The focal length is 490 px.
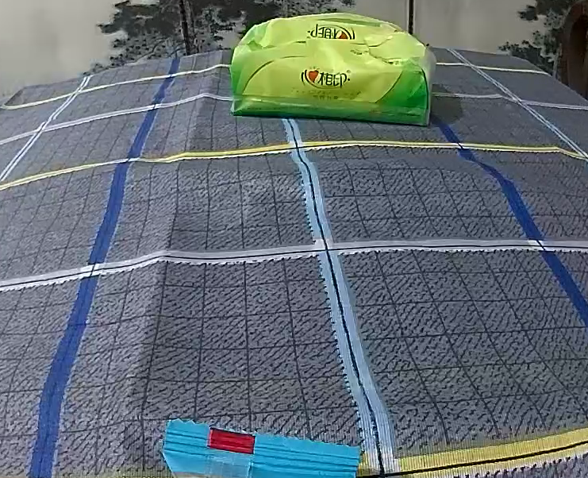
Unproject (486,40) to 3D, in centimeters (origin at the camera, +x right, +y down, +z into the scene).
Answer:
(46.9, -51.9, 108.4)

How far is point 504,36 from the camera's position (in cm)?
107.7

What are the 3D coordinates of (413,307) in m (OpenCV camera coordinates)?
(0.045, 0.025, 0.180)

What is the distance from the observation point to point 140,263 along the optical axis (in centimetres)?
20.9

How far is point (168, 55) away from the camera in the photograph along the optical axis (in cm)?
100.0

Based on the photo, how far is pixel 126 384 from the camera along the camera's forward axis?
0.153 meters

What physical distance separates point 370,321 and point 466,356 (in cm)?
3.7

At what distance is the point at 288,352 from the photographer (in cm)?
16.3

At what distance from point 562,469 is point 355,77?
26.1cm

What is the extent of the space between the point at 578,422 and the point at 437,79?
14.39 inches

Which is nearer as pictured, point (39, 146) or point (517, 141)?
point (517, 141)

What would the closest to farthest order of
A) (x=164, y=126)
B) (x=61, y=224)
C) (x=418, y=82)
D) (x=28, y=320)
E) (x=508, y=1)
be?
(x=28, y=320), (x=61, y=224), (x=418, y=82), (x=164, y=126), (x=508, y=1)

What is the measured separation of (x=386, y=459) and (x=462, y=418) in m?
0.030

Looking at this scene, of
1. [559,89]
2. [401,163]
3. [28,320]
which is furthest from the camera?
[559,89]

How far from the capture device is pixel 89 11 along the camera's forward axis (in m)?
0.914

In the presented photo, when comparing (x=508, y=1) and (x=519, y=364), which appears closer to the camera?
(x=519, y=364)

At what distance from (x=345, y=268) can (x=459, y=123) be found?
196 millimetres

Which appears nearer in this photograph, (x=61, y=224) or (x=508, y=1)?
(x=61, y=224)

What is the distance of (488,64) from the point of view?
0.503m

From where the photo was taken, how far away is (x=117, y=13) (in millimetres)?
927

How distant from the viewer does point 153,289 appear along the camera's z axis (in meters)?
0.193

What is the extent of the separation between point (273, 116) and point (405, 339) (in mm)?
219

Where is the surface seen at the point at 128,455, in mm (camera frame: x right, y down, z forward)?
(-50, 63, 130)
